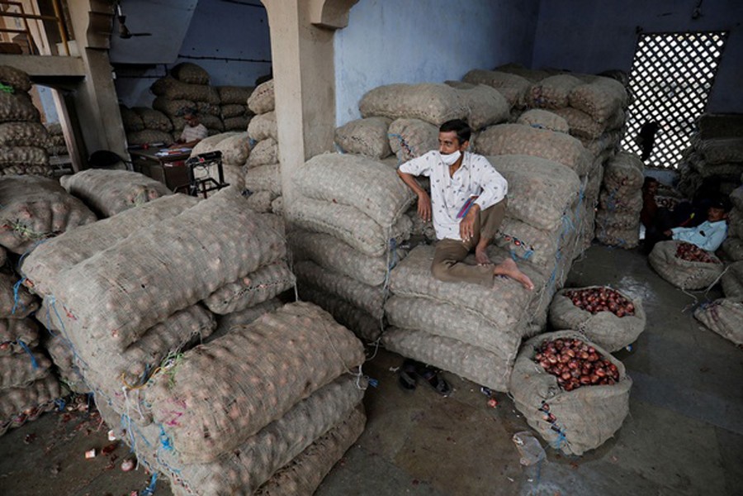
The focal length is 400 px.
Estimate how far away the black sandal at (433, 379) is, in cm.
271.5
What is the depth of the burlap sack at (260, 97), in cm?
393.0
